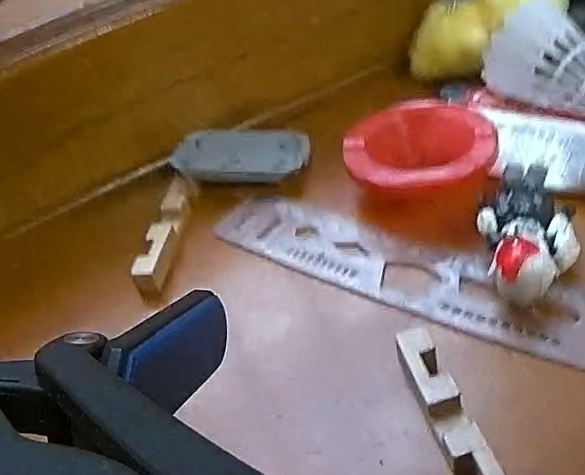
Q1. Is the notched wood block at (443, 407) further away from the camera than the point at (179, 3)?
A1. no

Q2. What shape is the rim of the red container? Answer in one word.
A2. Round

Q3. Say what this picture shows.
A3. It shows a robot gripper over a wooden surface scattered with small items, including a ruler, wooden pieces and a red container.

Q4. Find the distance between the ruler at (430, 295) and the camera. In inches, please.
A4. 9.8 inches

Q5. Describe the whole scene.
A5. A flat stencil-like ruler lies across a brown wooden surface, with notched wooden pieces, a grey object, a red bowl-like container and a small black, white and red figure around it. A yellow item and a white shuttlecock-like object sit in the top right corner. Part of a black and dark blue gripper reaches in from the lower left.

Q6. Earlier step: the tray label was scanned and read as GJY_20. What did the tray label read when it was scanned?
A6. The tray label read GJY_20.

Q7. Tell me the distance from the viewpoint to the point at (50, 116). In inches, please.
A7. 12.5 inches

